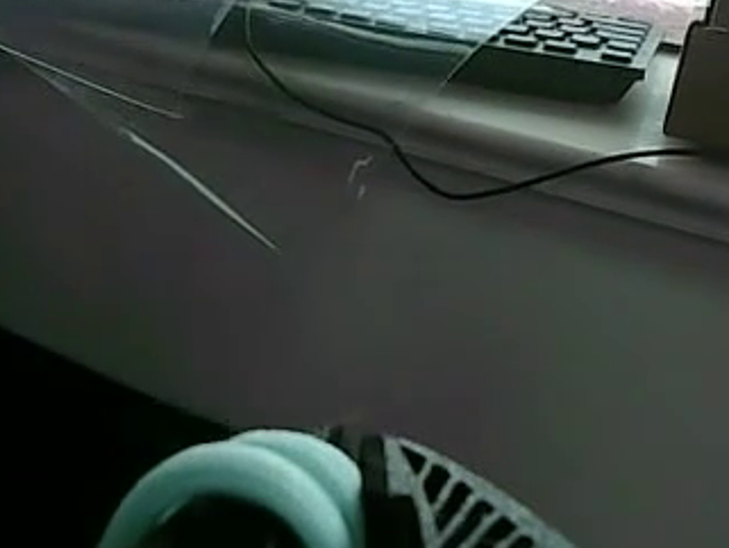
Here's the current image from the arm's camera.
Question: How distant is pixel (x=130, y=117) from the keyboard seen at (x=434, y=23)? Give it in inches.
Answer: 6.6 inches

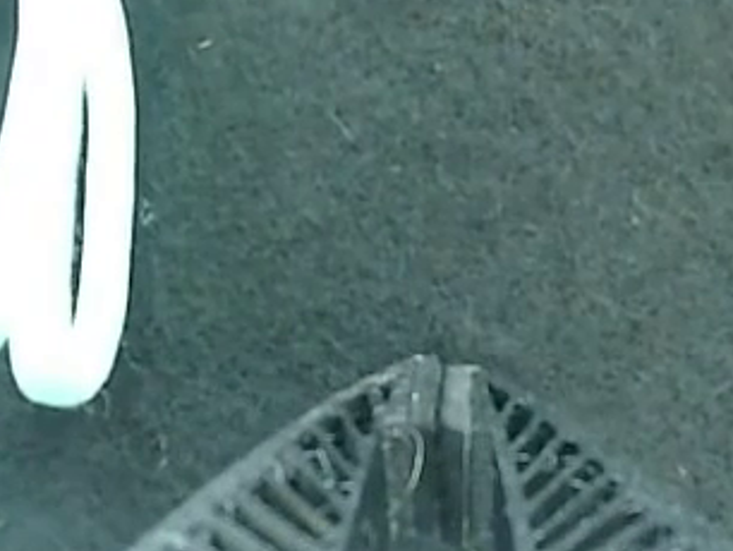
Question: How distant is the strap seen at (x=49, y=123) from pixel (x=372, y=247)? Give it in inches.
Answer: 1.8 inches

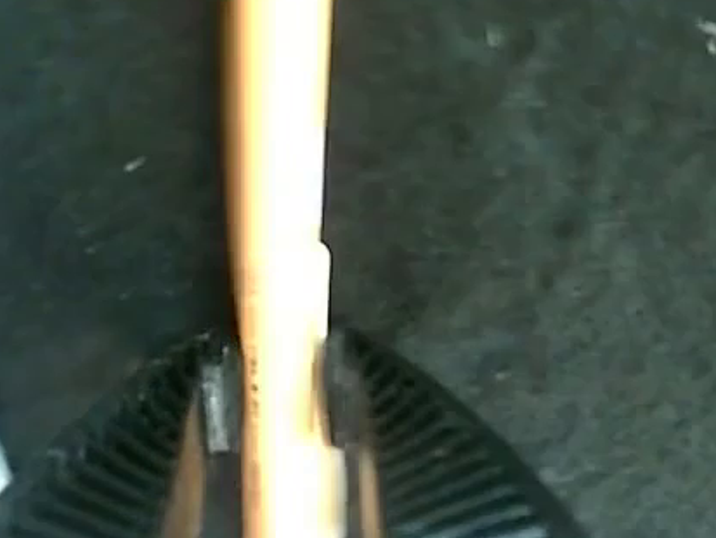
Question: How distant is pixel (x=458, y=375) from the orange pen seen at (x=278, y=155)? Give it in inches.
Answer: 2.3 inches

